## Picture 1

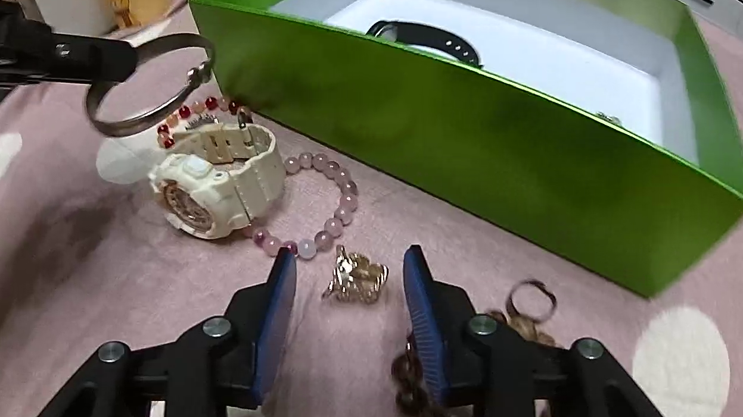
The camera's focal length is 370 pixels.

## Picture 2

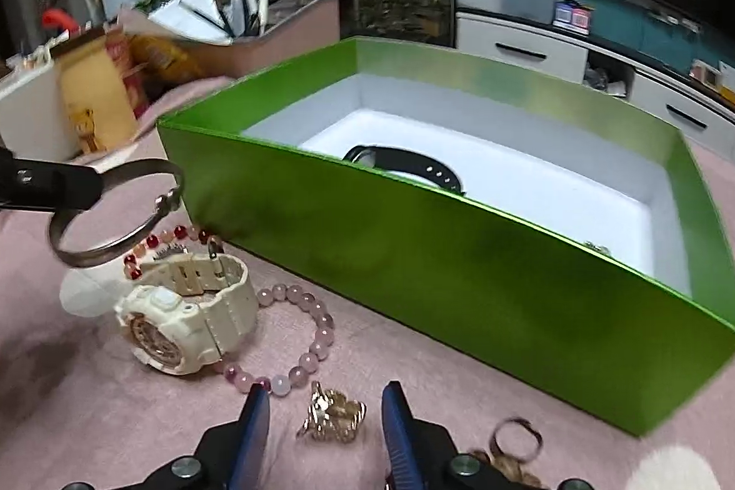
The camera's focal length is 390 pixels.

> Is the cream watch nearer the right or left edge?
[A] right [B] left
B
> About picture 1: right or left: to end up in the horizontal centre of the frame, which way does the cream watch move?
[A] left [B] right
B
